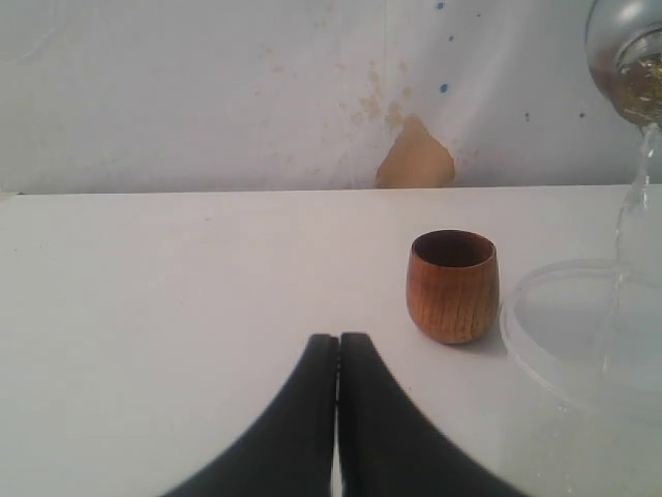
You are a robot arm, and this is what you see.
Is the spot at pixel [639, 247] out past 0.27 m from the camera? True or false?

true

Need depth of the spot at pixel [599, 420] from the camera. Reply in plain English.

Looks like 0.350 m.

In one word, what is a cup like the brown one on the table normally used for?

Drinking

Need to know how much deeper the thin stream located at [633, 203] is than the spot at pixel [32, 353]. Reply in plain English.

Looks like 0.169 m.

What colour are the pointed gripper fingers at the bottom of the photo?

Black

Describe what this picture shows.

A dark gripper points across a white table towards a reddish-brown wooden cup, with a clear round object and a glass-like vessel at the right and a stained pale wall behind.

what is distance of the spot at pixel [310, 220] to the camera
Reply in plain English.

Its depth is about 0.631 m.

